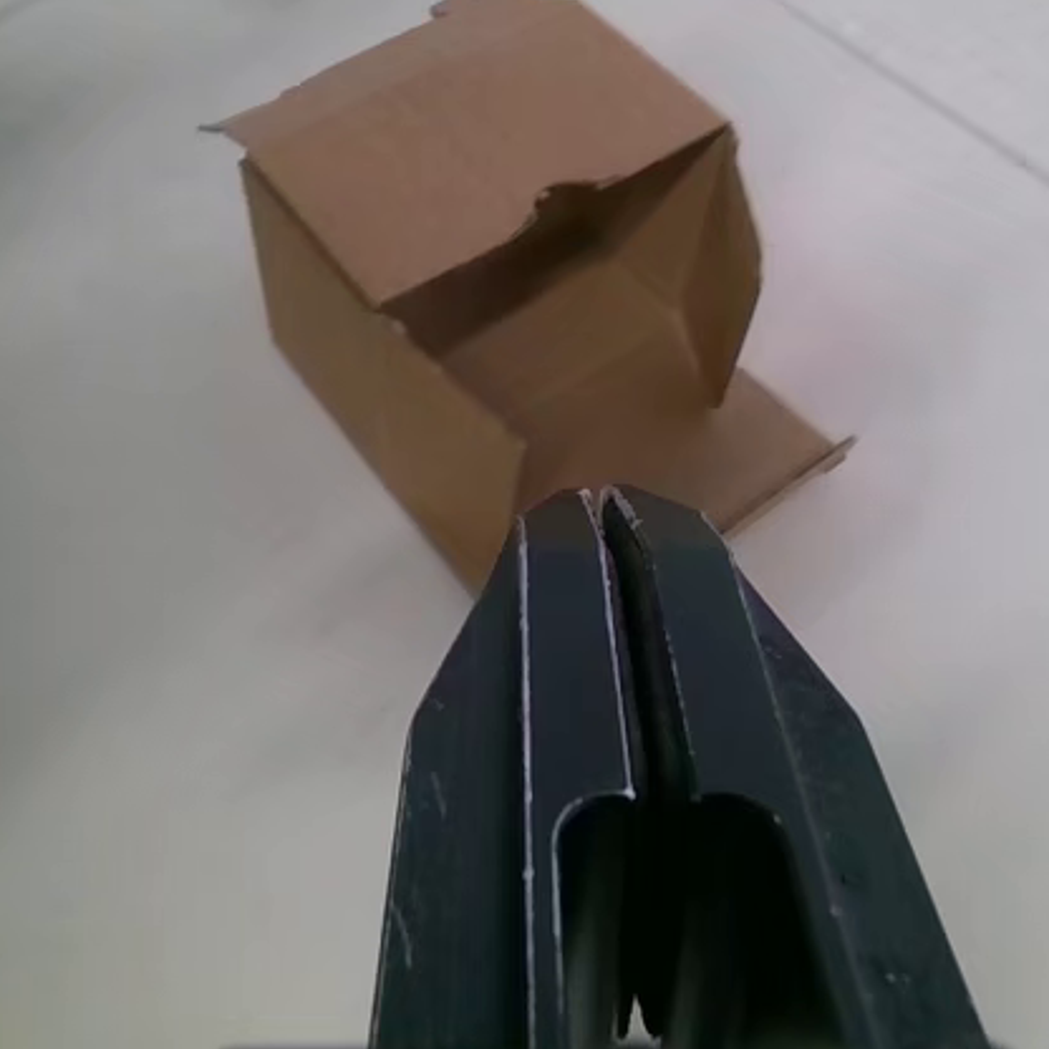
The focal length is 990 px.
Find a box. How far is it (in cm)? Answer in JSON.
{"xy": [505, 233], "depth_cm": 21.2}
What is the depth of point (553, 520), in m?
0.082
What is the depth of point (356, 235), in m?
0.212
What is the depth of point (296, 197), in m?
0.218
